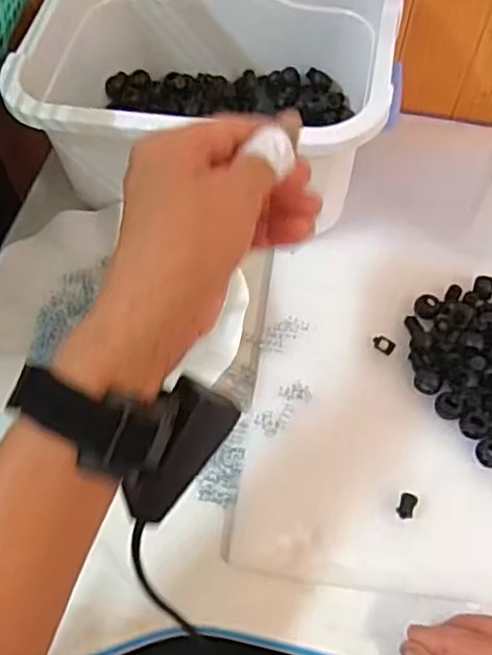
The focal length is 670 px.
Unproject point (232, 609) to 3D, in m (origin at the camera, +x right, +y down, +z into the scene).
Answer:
(-0.008, 0.161, 0.380)

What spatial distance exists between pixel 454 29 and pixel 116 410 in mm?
430

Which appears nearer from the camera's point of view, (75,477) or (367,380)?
(75,477)

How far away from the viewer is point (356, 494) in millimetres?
411

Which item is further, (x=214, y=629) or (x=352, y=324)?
(x=352, y=324)

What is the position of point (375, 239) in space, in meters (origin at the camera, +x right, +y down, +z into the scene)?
(0.100, -0.068, 0.519)

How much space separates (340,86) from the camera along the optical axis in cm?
55.2

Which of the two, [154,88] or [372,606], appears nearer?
[372,606]

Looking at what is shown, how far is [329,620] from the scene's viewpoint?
1.248 ft

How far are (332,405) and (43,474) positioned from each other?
22.3 cm

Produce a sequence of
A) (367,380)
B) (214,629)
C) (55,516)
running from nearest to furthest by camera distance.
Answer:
(55,516), (214,629), (367,380)

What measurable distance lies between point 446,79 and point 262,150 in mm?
323

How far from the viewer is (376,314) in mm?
469

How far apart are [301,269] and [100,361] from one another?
0.261 metres

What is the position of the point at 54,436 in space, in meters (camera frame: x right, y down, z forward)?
(-0.076, 0.043, 0.260)

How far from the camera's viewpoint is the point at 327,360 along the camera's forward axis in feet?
1.479

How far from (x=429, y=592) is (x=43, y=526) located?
242 millimetres

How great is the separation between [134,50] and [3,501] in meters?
0.432

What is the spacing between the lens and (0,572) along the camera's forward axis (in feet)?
0.802

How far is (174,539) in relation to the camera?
391 mm

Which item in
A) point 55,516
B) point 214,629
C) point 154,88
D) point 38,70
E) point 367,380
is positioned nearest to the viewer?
point 55,516

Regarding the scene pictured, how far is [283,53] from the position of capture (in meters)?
0.548

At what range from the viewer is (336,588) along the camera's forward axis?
0.389 m
